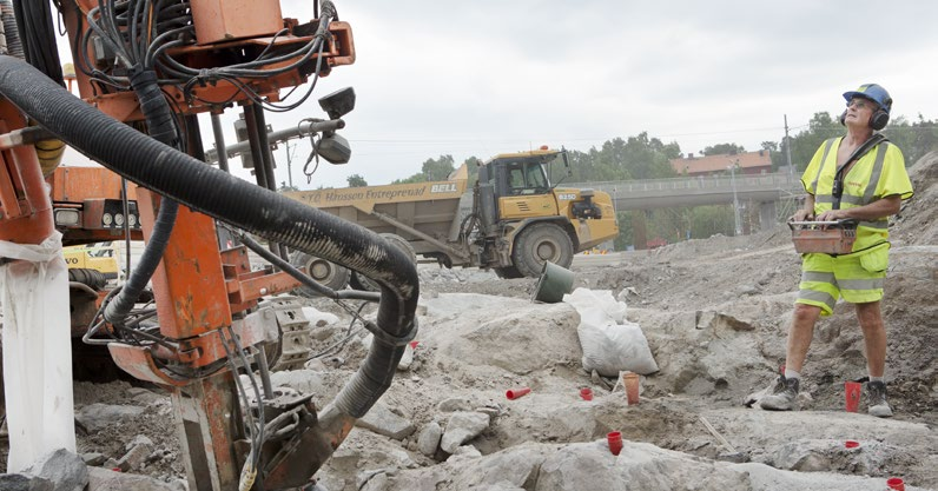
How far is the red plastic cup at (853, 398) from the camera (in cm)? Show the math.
Opposite edges: (853, 381), (853, 412)
Real size ≈ 17.7 cm
Size in the image = 412 − 381 = 31 px
Focal length ≈ 850 px
Distance from the camera = focal length × real size ÷ size in the image = 850 × 17.7 ÷ 31 = 485.3 cm
